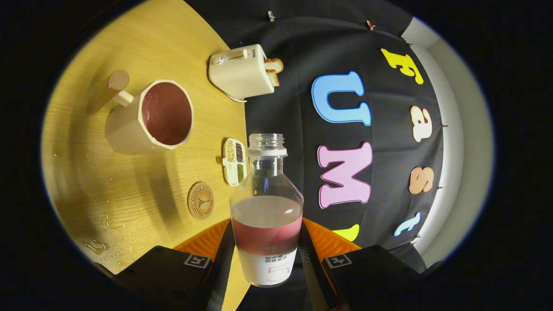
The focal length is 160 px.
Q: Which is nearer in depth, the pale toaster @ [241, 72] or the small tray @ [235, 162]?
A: the pale toaster
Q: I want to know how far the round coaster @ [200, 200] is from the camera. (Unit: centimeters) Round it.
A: 27 cm
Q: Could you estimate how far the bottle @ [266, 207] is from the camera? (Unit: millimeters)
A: 103 mm
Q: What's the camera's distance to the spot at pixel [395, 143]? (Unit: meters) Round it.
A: 0.67 m
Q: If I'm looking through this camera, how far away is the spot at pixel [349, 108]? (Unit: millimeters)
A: 690 mm
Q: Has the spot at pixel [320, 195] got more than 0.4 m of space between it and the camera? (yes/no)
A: yes
